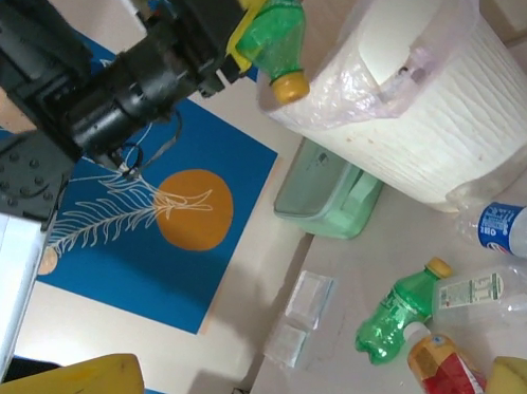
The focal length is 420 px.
### If the image were rotated 180 degrees in its own plane, which side of the red-printed bottle seen at (453, 385) would the yellow cap seen at (291, 87) be on, left or right?
Right.

### To make the red-printed bottle seen at (453, 385) bump the yellow cap seen at (291, 87) by a sideways shove, should the shove go rightward or leftward, as the camera sees it?
Leftward.

### Trimming the picture strip by strip from its top, does the red-printed bottle seen at (453, 385) survive longer than the yellow cap seen at (291, 87)?
Yes.

